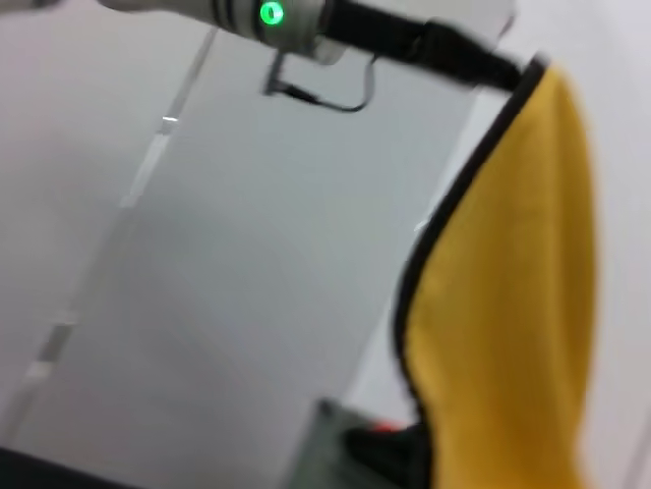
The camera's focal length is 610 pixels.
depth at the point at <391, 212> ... 0.885 m.
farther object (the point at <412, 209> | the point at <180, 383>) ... The point at <412, 209>.
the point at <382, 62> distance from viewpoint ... 0.871 m.
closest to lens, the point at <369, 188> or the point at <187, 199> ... The point at <187, 199>.
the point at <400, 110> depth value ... 0.889 m.
